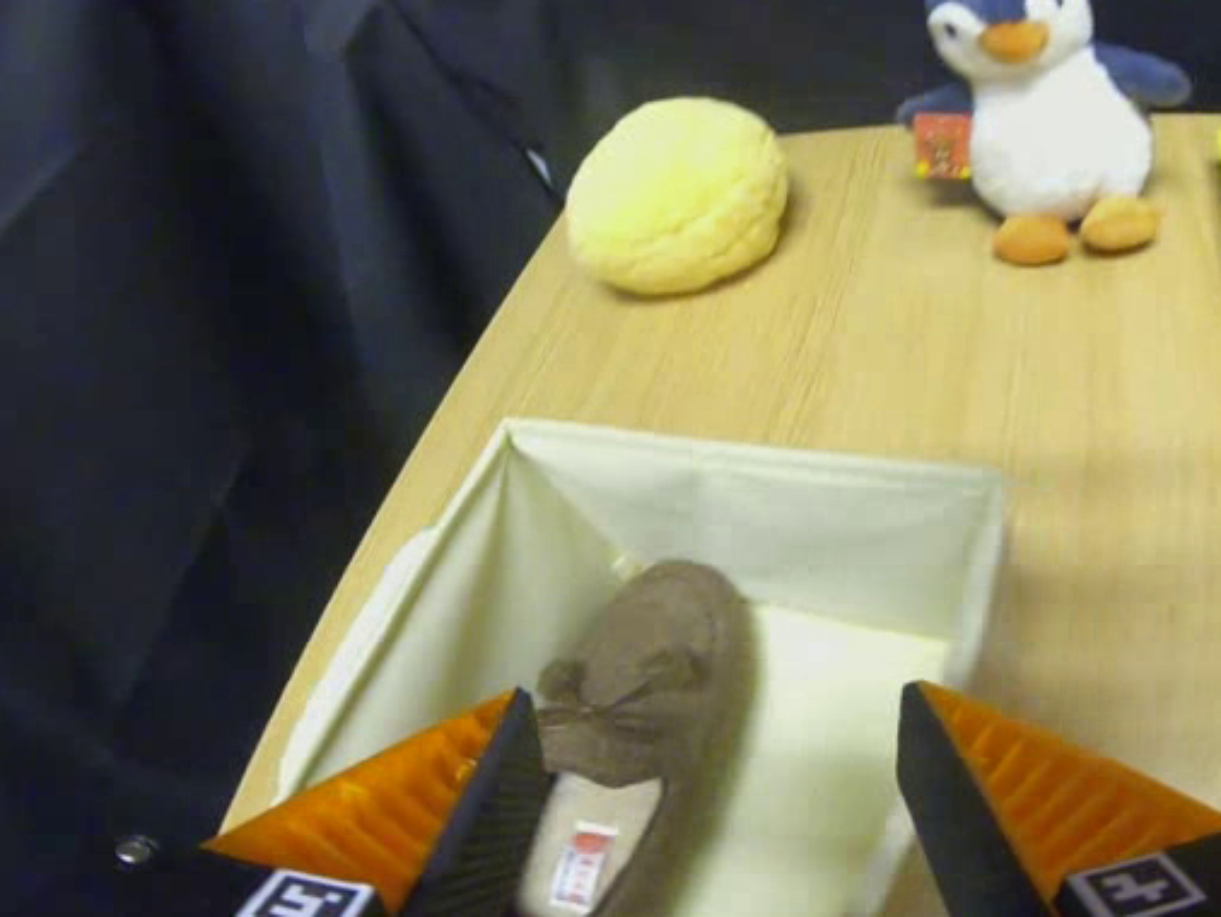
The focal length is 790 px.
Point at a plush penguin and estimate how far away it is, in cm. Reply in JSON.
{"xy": [1043, 100], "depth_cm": 41.2}
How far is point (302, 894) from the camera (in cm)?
6.5
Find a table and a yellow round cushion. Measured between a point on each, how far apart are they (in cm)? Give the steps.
Table: pixel (1200, 498), depth ~ 33.5 cm
Yellow round cushion: pixel (676, 191), depth ~ 49.3 cm
Offset across the image ~ 33.4 cm
Depth offset = 49.3 - 33.5 = 15.8 cm
Straight-line distance = sqrt(offset across the image**2 + depth offset**2) = sqrt(33.4**2 + 15.8**2) = 36.9 cm
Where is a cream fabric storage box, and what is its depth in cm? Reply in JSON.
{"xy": [814, 510], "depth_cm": 25.8}
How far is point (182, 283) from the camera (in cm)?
67.9
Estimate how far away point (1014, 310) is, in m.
0.457
